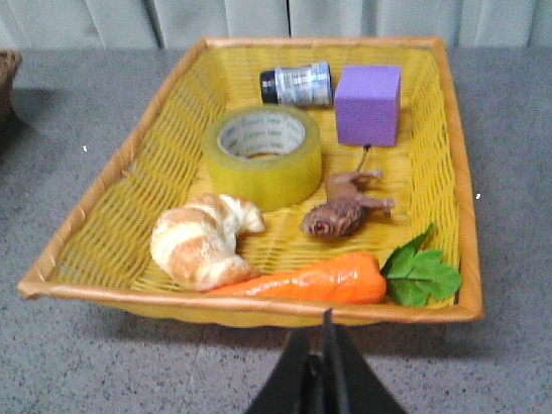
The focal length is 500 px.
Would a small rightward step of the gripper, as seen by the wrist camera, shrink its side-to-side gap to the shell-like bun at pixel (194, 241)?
No
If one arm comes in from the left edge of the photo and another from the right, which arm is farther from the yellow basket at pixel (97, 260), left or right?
Right
